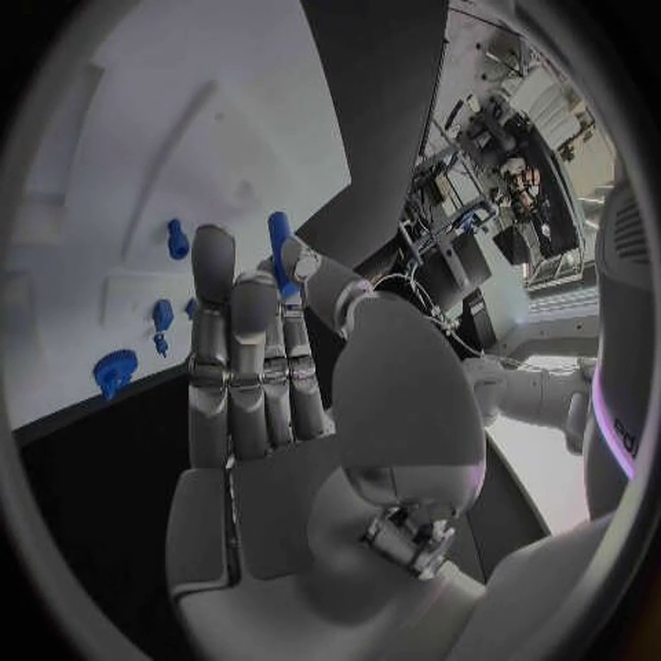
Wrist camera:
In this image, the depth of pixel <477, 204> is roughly 809 millimeters.
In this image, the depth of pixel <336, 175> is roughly 163 millimeters.
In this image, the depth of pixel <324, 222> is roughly 237 millimeters.
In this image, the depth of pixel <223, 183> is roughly 96 millimeters.
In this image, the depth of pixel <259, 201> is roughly 132 millimeters.
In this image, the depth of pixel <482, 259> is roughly 896 millimeters.
